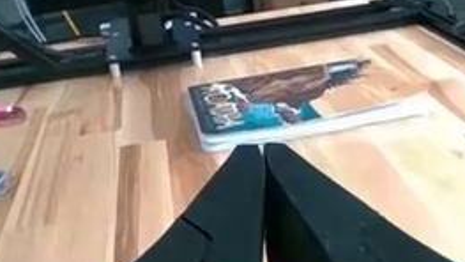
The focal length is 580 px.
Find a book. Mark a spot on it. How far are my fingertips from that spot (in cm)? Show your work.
Where the fingertips would meet: at (268, 165), depth ~ 10.9 cm
Book: at (282, 105), depth ~ 56.9 cm
Ahead = object depth - fingertip depth = 56.9 - 10.9 = 46.0 cm
Right of the fingertips ~ 5.8 cm
Down from the fingertips ~ 2.0 cm
Total distance = sqrt(ahead**2 + right**2 + down**2) = sqrt(46.0**2 + 5.8**2 + 2.0**2) = 46.4 cm
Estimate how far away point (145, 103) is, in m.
0.634
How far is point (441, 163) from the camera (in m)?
0.451
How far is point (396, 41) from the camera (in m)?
0.724
